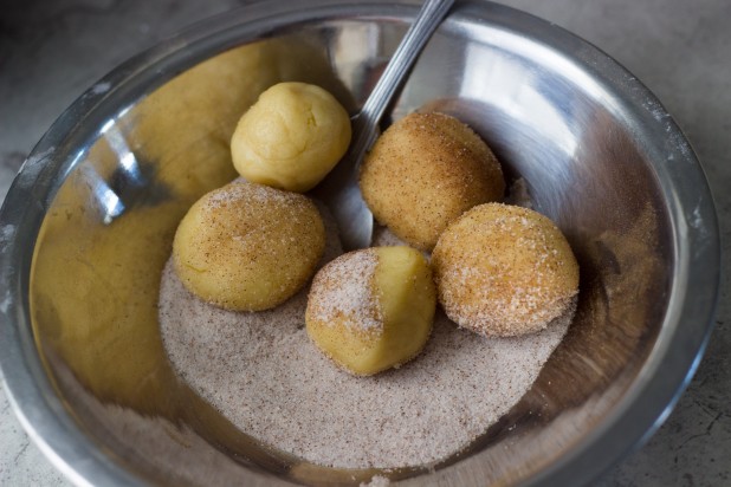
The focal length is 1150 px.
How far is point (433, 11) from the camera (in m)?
0.321
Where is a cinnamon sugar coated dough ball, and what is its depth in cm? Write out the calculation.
Pixel: (248, 246)
Edges: (173, 263), (324, 231)
Span in the image = sqrt((324 - 173)^2 + (263 - 231)^2) = 154 px
Real span ≈ 4.1 cm
Depth = focal length * real span / span in the image = 1150 * 4.1 / 154 = 30.6 cm
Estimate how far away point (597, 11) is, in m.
0.391
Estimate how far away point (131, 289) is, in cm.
31.0
